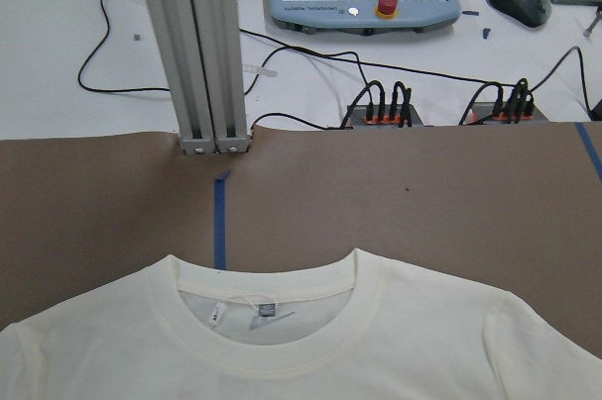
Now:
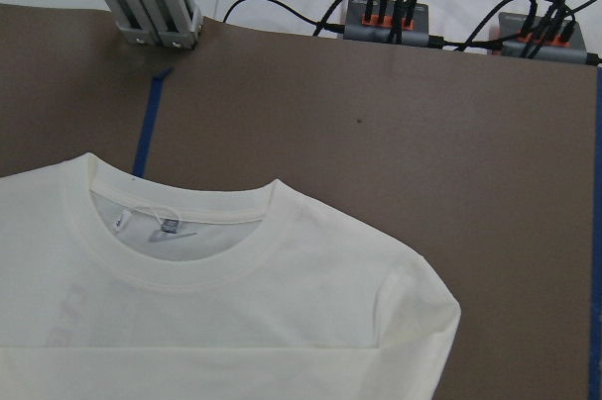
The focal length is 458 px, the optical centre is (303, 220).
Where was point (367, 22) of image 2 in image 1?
[370, 121]
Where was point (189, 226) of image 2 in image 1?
[286, 306]
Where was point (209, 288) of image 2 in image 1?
[323, 365]
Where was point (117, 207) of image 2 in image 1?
[210, 301]
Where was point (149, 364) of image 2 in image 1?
out of view
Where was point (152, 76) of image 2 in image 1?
[215, 179]
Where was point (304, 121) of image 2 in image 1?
[364, 195]
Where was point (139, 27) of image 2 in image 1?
[200, 137]
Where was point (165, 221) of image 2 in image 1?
[260, 306]
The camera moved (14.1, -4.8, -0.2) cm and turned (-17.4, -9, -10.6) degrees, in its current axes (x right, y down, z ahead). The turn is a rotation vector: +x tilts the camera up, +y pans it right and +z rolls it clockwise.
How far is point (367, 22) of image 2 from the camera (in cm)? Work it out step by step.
In image 1: (370, 121)
Lens distortion: small
With the camera's turn undone = (370, 121) rotated by (17.4, 9, 10.6) degrees = (494, -23)
Disparity in x = 494 - 367 = 127 px
Pixels from centre = 494 - 303 = 191 px
Depth = (focal length × move right - pixels from centre × move ahead) / disparity = (458 × 14.1 - 191 × (-0.2)) / 127 = (6457.8 - (-38.2)) / 127 = 6496 / 127 = 51.1 cm
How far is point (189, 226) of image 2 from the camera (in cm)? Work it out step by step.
In image 1: (286, 306)
Lens distortion: small
With the camera's turn undone = (286, 306) rotated by (17.4, 9, 10.6) degrees = (356, 168)
Disparity in x = 356 - 189 = 167 px
Pixels from centre = 356 - 303 = 53 px
Depth = (focal length × move right - pixels from centre × move ahead) / disparity = (458 × 14.1 - 53 × (-0.2)) / 167 = (6457.8 - (-10.6)) / 167 = 6468.4 / 167 = 38.7 cm
